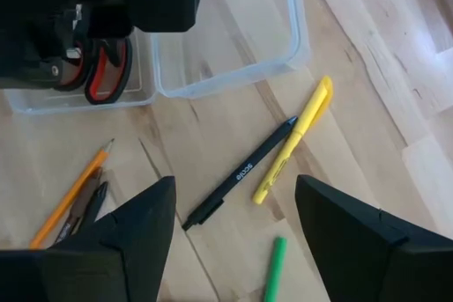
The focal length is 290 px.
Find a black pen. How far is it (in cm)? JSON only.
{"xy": [204, 210], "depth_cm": 25.4}
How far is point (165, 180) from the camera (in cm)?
10.0
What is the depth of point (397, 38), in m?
0.295
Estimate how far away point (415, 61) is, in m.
0.294
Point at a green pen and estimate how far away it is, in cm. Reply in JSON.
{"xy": [276, 266], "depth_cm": 25.8}
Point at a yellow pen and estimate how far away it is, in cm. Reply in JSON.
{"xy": [319, 100], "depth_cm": 27.2}
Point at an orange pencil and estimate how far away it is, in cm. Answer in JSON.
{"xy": [102, 155], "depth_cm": 25.3}
